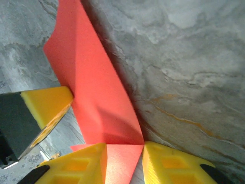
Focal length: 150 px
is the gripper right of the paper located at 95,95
Yes.
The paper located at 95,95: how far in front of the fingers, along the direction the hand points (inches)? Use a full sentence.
The forward distance from the fingertips along the approach axis to the paper located at 95,95 is 1.2 inches.
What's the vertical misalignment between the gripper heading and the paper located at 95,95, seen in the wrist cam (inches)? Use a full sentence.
Measured in the wrist cam image, the paper located at 95,95's vertical distance from the end effector's aim line is 0.9 inches up.
